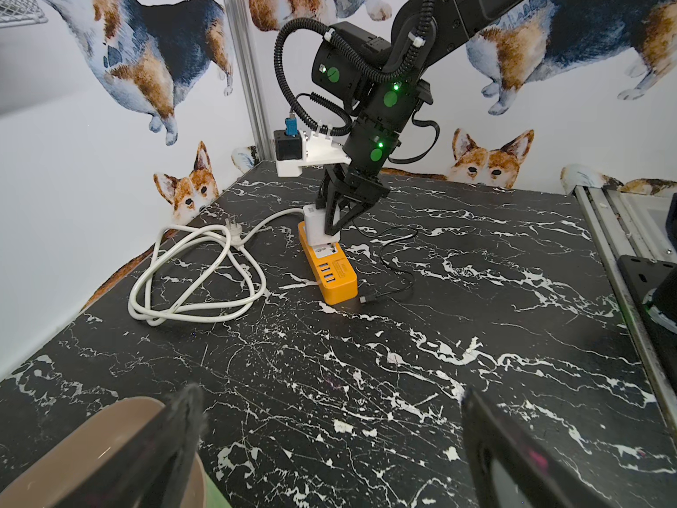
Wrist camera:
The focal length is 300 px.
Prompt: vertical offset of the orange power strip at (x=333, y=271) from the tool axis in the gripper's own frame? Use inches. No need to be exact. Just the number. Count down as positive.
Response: 5

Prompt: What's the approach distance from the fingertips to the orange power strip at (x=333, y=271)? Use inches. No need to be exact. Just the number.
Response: 11

